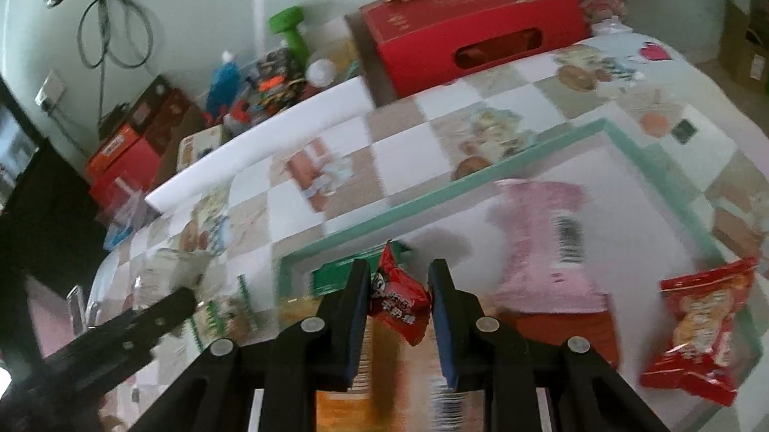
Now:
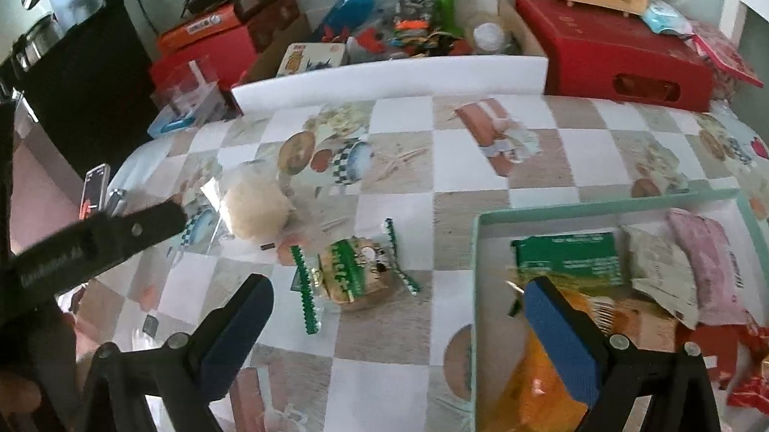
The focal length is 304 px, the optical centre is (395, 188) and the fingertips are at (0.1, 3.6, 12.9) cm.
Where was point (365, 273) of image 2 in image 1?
[223, 321]
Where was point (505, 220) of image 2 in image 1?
[306, 255]
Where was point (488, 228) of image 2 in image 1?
[297, 265]
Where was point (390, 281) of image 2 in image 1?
[241, 324]
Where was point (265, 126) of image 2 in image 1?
[170, 223]
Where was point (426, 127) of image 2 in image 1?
[265, 188]
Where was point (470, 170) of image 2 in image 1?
[295, 215]
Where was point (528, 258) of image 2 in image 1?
[318, 285]
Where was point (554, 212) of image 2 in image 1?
[347, 234]
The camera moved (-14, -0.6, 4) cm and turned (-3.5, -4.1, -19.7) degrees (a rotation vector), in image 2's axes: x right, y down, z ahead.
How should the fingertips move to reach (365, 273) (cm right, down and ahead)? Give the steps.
Match in image 1: (223, 321)
Lens distortion: too large to triangulate
Depth ≈ 18.8 cm
Right of the camera ≈ -2.0 cm
Down from the camera ≈ 5.5 cm
Offset = (right, down, depth) - fingertips = (-2.0, 5.5, 18.8) - (0.1, 3.6, 12.9) = (-2.1, 1.9, 5.9) cm
Would the fingertips close on that exact spot? no
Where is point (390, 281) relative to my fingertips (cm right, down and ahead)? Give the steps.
Match in image 1: (241, 324)
Lens distortion: too large to triangulate
Depth ≈ 18.8 cm
Right of the camera ≈ -0.4 cm
Down from the camera ≈ 6.0 cm
Offset = (right, down, depth) - fingertips = (-0.4, 6.0, 18.8) - (0.1, 3.6, 12.9) = (-0.5, 2.4, 5.9) cm
Would the fingertips close on that exact spot? no
